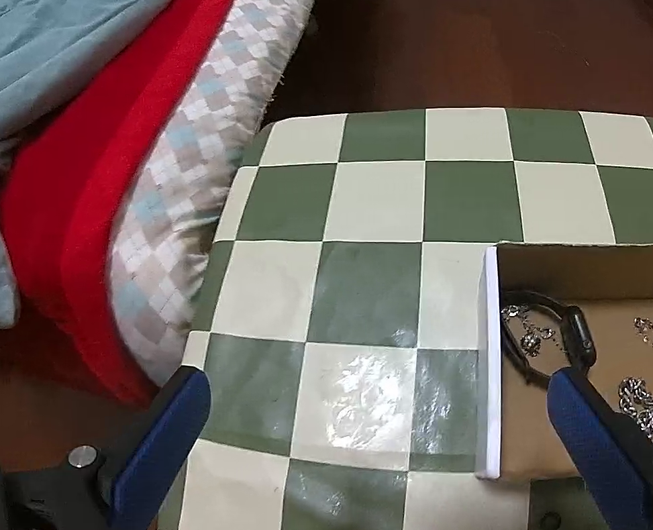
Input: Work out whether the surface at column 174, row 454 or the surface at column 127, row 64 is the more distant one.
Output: The surface at column 127, row 64 is farther.
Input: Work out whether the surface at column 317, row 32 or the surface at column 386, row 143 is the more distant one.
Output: The surface at column 317, row 32 is farther.
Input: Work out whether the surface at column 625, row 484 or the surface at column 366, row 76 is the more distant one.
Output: The surface at column 366, row 76 is farther.
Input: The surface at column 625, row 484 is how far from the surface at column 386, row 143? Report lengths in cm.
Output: I'd say 32.3 cm.
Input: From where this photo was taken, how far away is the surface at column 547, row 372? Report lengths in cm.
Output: The surface at column 547, row 372 sits about 22.3 cm away.
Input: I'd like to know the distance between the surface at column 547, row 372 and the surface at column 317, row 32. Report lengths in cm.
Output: Looks like 135.3 cm.
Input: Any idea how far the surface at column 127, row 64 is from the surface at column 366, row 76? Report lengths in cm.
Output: Straight line: 76.5 cm.
